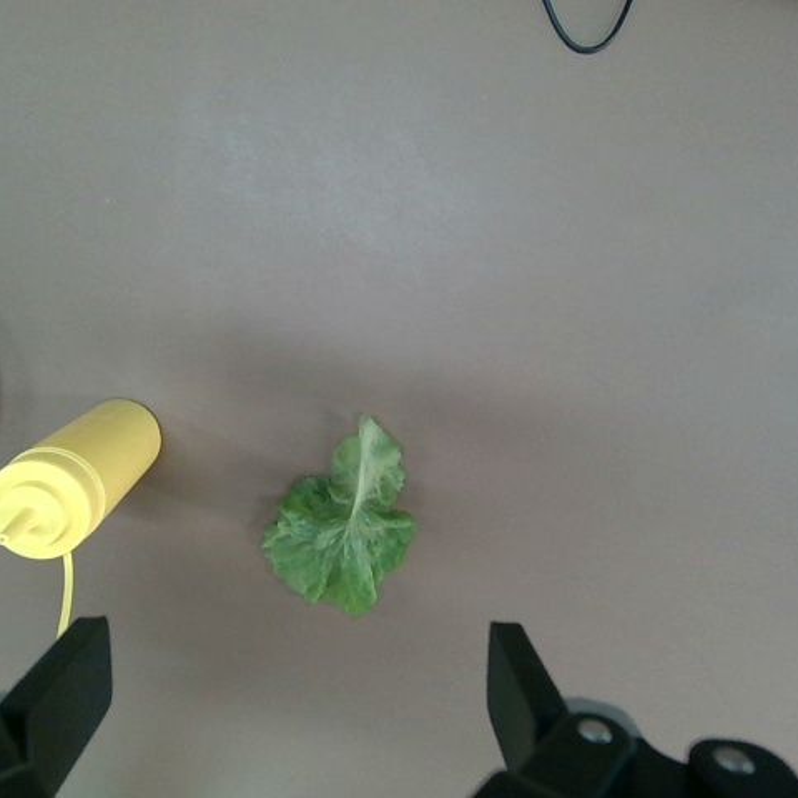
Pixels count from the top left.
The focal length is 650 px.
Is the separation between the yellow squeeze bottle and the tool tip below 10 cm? Nope
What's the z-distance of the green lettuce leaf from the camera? 52.7 cm
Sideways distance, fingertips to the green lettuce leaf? Right: 0.6 cm
